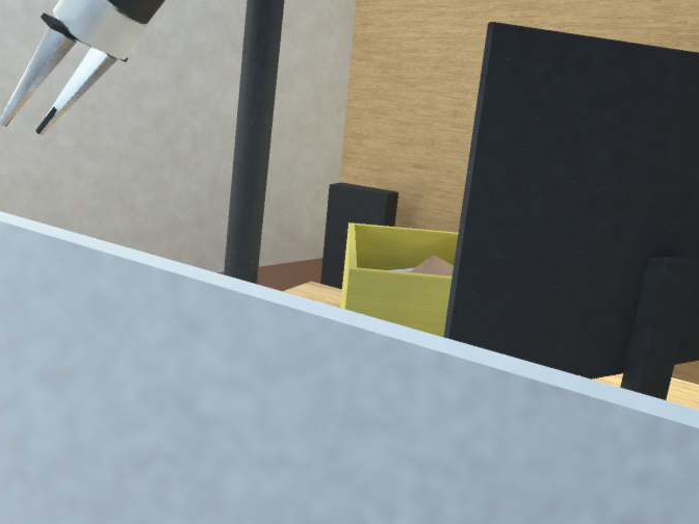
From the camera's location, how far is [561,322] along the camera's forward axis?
74.8cm

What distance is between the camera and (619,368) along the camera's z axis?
2.696ft

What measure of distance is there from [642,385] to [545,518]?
21.70 inches

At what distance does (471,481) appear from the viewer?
0.334m

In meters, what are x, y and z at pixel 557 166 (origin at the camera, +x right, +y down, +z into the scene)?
(0.207, -0.095, 0.681)

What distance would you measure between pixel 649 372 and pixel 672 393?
0.379m

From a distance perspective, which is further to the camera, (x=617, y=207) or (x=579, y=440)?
(x=617, y=207)

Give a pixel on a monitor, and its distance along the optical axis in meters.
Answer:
(615, 207), 0.740 meters

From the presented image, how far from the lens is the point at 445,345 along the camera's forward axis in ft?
1.112

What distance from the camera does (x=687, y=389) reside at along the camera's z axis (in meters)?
1.156

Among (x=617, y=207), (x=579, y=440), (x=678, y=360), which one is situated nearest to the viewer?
(x=579, y=440)

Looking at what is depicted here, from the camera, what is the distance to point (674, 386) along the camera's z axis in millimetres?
1163

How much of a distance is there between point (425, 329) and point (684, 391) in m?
0.550

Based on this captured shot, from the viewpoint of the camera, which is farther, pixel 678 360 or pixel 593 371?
pixel 678 360

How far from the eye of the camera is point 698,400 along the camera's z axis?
3.656 feet

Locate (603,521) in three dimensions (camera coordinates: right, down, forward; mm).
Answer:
(113, 115, 304)

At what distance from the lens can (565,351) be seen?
76.4 centimetres

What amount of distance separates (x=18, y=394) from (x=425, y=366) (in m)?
0.369
